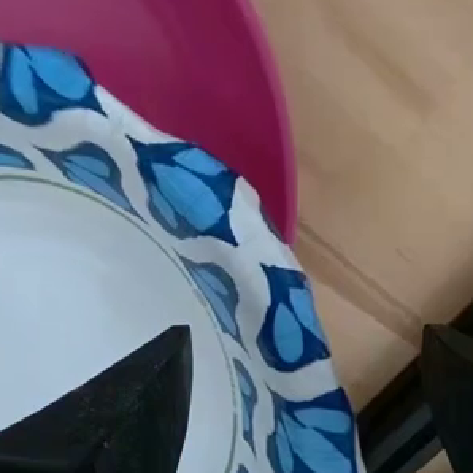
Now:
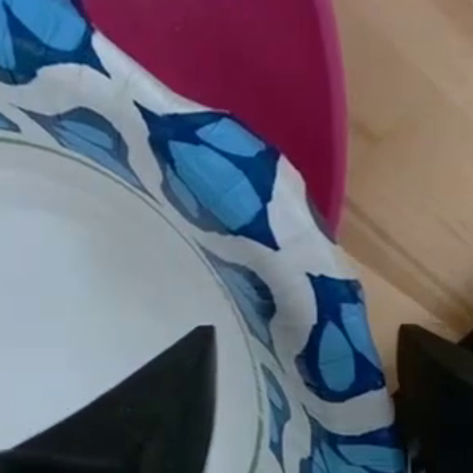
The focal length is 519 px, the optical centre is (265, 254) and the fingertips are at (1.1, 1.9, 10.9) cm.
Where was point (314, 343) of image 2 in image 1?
[269, 322]
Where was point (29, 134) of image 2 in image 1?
[41, 170]
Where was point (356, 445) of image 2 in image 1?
[308, 409]
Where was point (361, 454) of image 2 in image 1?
[312, 417]
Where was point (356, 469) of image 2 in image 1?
[309, 431]
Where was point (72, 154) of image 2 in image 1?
[75, 187]
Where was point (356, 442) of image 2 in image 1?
[308, 406]
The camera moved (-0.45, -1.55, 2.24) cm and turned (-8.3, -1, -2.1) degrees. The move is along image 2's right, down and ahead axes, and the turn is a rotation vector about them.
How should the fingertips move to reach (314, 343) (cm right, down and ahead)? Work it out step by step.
Match in image 1: (269, 322)
Lens distortion: small
With the camera's turn undone = (269, 322) rotated by (8.3, 1, 2.1) degrees = (277, 247)
Parallax in y = 247 - 343 = -96 px
Pixels from centre = 247 - 254 = -7 px
Depth = (focal length · move down - pixels from centre · move ahead) / parallax = (519 · (-1.55) - (-7) · 2.24) / (-96) = (-804.45 - (-15.68)) / (-96) = -788.77 / (-96) = 8.2 cm
Right of the camera = (x - centre x) · depth / focal length = (314 - 265) · 8.2 / 519 = 0.8 cm
Down from the camera = (y - centre y) · depth / focal length = (343 - 254) · 8.2 / 519 = 1.4 cm
Offset = (right, down, depth) - fingertips = (0.8, 1.4, 8.2) - (1.1, 1.9, 10.9) = (-0.3, -0.5, -2.7) cm
Is that point where the fingertips would close? maybe
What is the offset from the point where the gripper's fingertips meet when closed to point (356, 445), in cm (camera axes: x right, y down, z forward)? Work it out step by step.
Match in image 1: (308, 409)
Lens distortion: small
With the camera's turn undone = (308, 409) rotated by (8.3, 1, 2.1) degrees = (311, 332)
Parallax in y = 332 - 445 = -113 px
Pixels from centre = 332 - 254 = 78 px
Depth = (focal length · move down - pixels from centre · move ahead) / parallax = (519 · (-1.55) - 78 · 2.24) / (-113) = (-804.45 - 174.72) / (-113) = -979.17 / (-113) = 8.7 cm
Right of the camera = (x - centre x) · depth / focal length = (356 - 265) · 8.7 / 519 = 1.5 cm
Down from the camera = (y - centre y) · depth / focal length = (445 - 254) · 8.7 / 519 = 3.2 cm
Offset = (right, down, depth) - fingertips = (1.5, 3.2, 8.7) - (1.1, 1.9, 10.9) = (0.4, 1.3, -2.2) cm
Is that point where the fingertips would close? maybe
